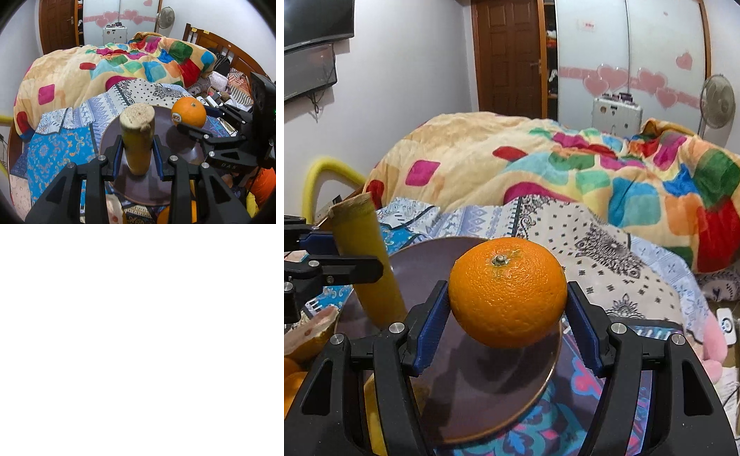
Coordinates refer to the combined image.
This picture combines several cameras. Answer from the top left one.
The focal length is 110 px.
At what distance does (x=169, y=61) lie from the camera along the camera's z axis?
0.55m

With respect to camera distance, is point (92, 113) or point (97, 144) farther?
point (92, 113)

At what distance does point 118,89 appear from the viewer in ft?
1.08

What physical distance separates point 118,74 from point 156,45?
0.50m

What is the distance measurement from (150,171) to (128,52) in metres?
0.84

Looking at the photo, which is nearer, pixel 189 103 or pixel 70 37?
pixel 189 103

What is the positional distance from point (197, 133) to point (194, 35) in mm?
1607

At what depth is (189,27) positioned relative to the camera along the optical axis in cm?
104.3

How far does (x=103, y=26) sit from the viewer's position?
127.4cm

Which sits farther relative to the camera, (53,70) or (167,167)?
(53,70)

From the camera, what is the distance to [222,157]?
80 millimetres

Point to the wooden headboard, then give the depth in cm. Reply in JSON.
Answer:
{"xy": [216, 41], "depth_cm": 81.5}

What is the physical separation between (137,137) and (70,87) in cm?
37.6

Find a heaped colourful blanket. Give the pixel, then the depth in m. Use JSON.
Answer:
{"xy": [121, 60], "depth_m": 0.514}

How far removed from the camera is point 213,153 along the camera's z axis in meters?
0.09

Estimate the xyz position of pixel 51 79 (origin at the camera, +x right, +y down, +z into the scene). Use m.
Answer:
(-0.387, -0.142, 0.338)

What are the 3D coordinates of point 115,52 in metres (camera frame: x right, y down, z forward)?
(-0.172, -0.442, 0.692)

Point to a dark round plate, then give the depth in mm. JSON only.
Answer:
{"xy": [147, 186], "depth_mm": 136}

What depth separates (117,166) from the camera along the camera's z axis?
0.07 meters

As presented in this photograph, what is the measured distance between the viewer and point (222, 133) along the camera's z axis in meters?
0.21
